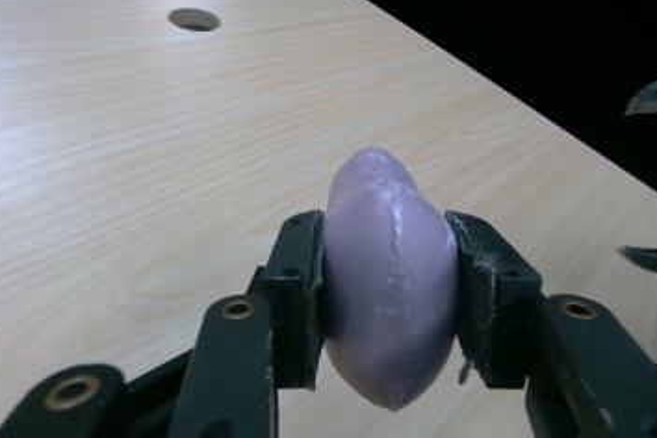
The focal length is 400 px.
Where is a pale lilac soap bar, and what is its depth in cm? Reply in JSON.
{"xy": [390, 247], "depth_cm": 7.8}
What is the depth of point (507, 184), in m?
0.363
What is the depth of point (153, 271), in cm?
22.1
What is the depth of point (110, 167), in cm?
26.1
